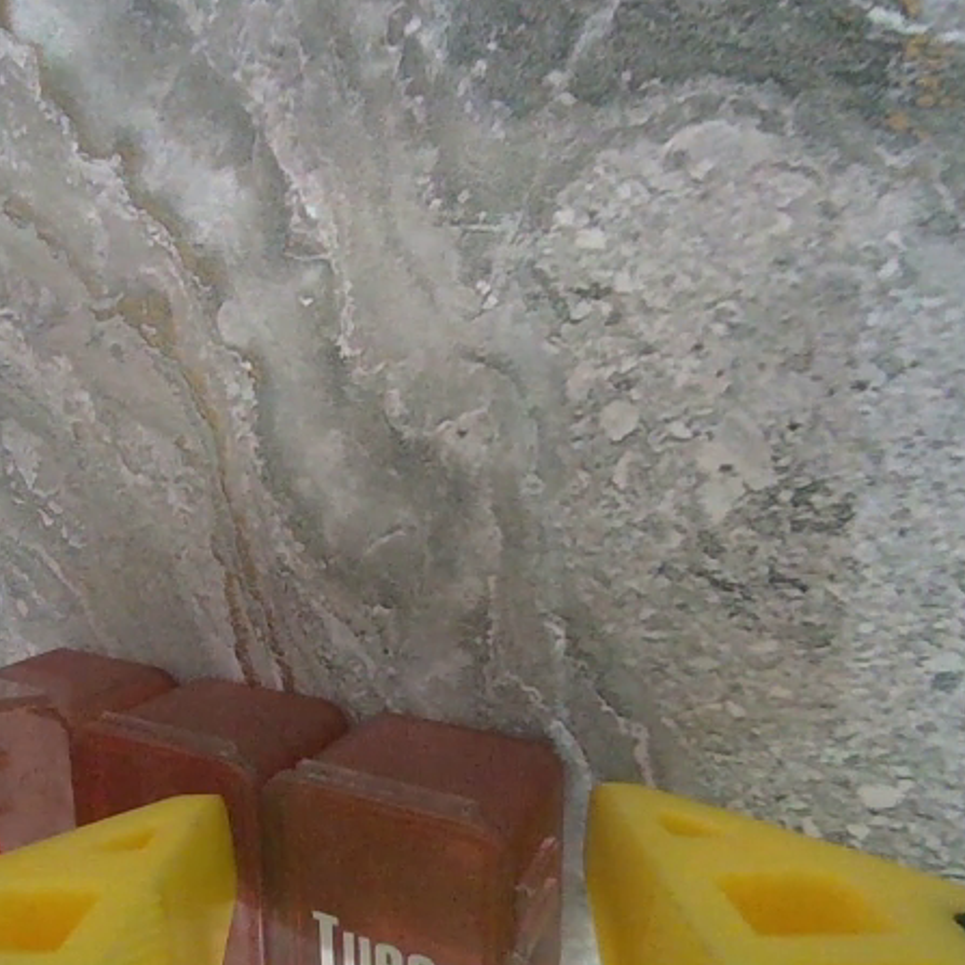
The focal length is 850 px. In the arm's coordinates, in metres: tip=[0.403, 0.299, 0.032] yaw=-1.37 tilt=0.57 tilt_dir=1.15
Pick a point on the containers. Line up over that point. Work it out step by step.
Containers: pixel (411, 855)
Going straight down, the gripper lands at: (409, 829)
Offset right in the picture ≈ 0.006 m
Offset up in the picture ≈ 0.003 m
Picture right, in the arm's axes = (cos(yaw), sin(yaw)) = (cos(-1.37), sin(-1.37)) = (0.199, -0.980)
Picture up, in the arm's axes = (-sin(yaw), cos(yaw)) = (0.980, 0.199)
Move = offset right × picture right + offset up × picture up = 0.006 × (0.199, -0.980) + 0.003 × (0.980, 0.199) = (0.004, -0.005) m
New position = tip + move = (0.403, 0.299) + (0.004, -0.005) = (0.407, 0.294) m
Distance to move = √(0.004² + (-0.005)²) = 0.006 m
Lined up before moving (within 0.02 m)? 0.006 < 0.02, so yes
